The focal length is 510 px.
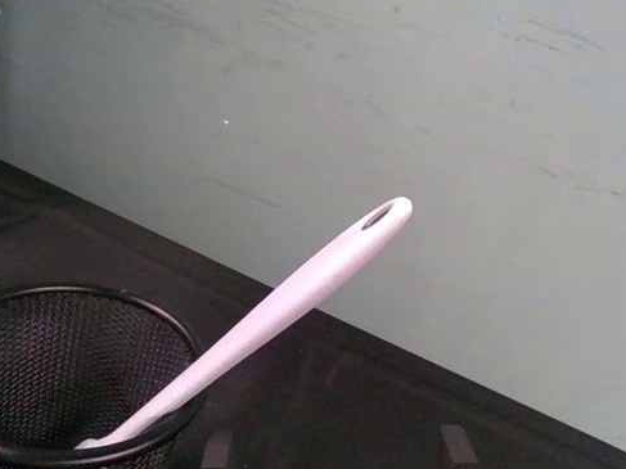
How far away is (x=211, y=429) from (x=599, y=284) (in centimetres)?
57.7

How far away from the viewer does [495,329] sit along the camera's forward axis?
72.2 centimetres

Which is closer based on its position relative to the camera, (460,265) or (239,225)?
(460,265)

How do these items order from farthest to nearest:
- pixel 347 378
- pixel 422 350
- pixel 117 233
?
pixel 422 350 > pixel 117 233 > pixel 347 378

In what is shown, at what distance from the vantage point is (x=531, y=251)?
26.54 inches

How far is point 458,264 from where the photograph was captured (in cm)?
70.7

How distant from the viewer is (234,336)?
6.17 inches

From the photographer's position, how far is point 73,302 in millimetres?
201

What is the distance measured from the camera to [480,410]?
380 mm

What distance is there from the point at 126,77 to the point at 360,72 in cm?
35.7

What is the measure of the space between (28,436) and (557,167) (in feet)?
2.05

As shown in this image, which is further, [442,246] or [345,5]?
[442,246]

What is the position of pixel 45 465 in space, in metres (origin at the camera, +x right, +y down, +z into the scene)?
(-0.073, 0.063, 0.133)

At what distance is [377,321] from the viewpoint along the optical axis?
30.37 inches

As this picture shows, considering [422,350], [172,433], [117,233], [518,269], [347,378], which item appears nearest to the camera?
[172,433]

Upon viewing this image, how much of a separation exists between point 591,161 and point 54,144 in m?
0.81

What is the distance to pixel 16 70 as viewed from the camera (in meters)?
0.82

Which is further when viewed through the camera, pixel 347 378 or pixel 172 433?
pixel 347 378

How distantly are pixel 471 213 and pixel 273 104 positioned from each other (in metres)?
0.31

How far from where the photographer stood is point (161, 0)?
2.336ft

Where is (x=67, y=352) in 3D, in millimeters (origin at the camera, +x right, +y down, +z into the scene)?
(-102, 49, 206)

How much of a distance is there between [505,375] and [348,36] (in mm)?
525

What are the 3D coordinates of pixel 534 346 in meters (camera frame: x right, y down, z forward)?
(0.313, 0.159, 0.714)
